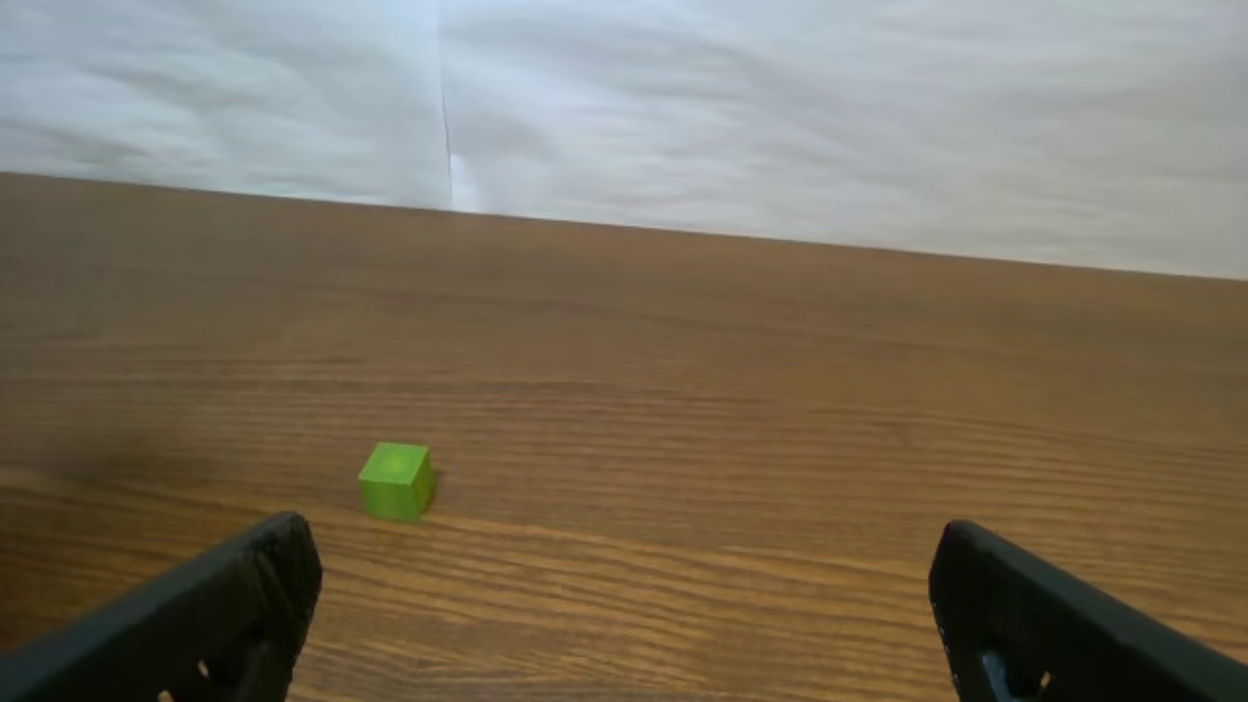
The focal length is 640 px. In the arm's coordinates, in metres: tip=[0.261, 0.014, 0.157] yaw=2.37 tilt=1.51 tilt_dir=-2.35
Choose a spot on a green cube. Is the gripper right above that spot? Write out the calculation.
Green cube: pixel (396, 476)
Spot straight below the gripper: below the image
Gap right in the image ≈ -0.105 m
Gap up in the image ≈ 0.163 m
Image right, in the arm's axes = (cos(yaw), sin(yaw)) = (cos(2.37), sin(2.37)) = (-0.717, 0.697)
Image up, in the arm's axes = (-sin(yaw), cos(yaw)) = (-0.697, -0.717)
Move = gap right × image right + gap up × image up = -0.105 × (-0.717, 0.697) + 0.163 × (-0.697, -0.717) = (-0.038, -0.190) m
Goal = tip + move = (0.261, 0.014) + (-0.038, -0.190) = (0.223, -0.176) m
Length of the move = √((-0.038)² + (-0.190)²) = 0.194 m
Lined up (within 0.02 m)? 0.194 ≥ 0.02, so no
